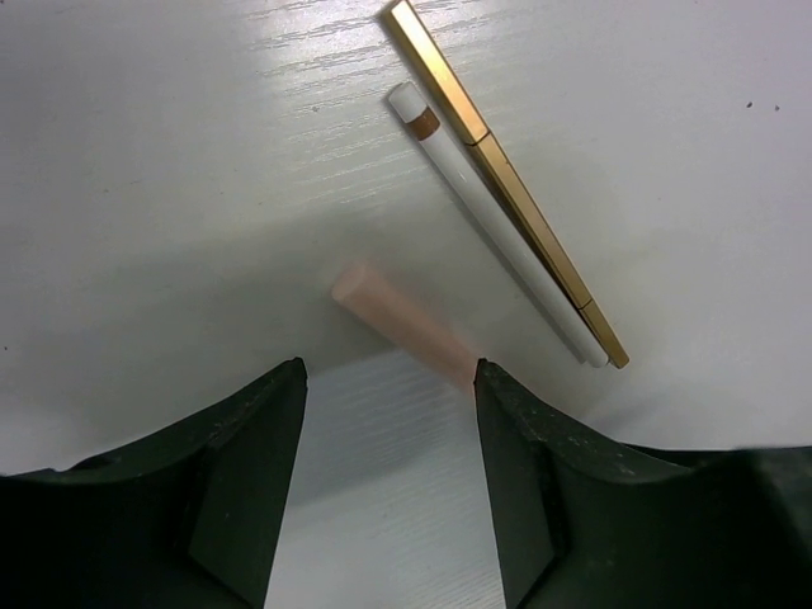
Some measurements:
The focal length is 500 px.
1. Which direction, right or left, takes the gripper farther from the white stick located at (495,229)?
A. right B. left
B. left
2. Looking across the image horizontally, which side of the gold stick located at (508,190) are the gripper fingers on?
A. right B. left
B. left
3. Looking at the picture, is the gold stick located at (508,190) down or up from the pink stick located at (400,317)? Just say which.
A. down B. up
B. up
